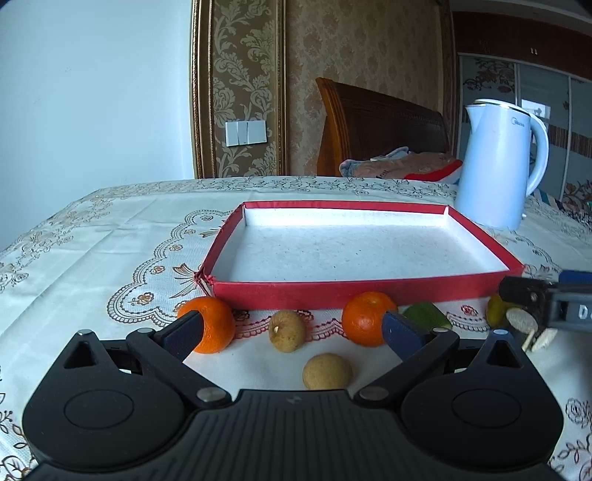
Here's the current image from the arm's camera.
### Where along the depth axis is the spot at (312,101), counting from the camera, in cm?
approx. 117.2 cm

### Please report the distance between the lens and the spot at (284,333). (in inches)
approx. 7.0 in

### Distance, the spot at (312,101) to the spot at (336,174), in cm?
approx. 36.8 cm

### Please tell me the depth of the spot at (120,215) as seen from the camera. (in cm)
approx. 43.8 cm

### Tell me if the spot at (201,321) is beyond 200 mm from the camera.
no

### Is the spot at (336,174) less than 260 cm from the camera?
yes

